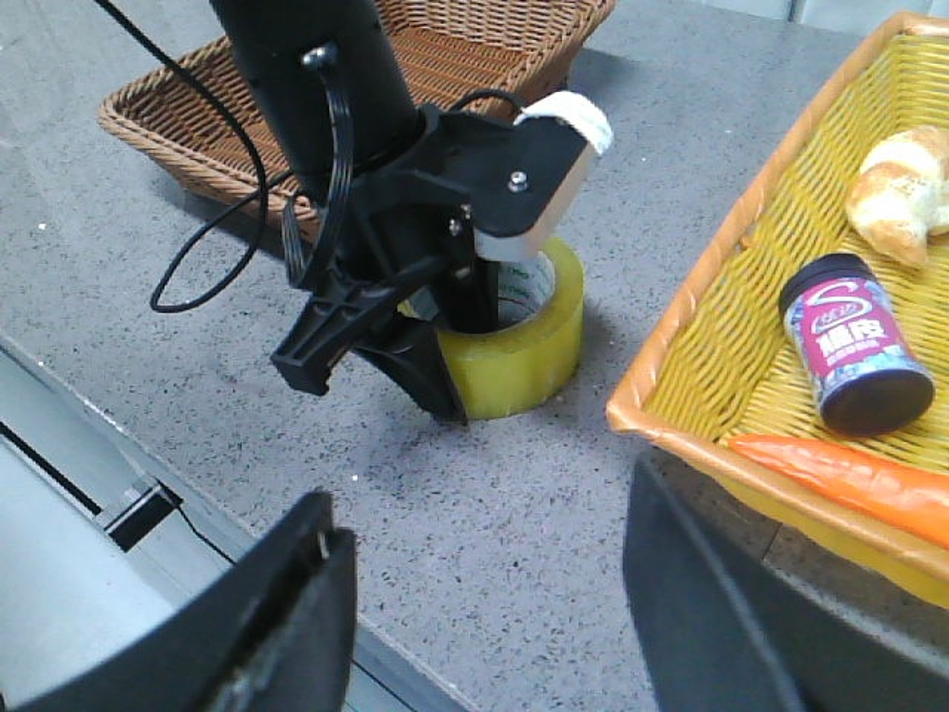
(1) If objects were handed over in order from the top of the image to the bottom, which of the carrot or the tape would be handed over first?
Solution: the tape
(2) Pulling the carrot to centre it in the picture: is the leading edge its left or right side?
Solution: left
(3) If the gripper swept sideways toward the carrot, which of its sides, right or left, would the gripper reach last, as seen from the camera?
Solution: right
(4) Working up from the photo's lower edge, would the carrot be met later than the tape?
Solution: no
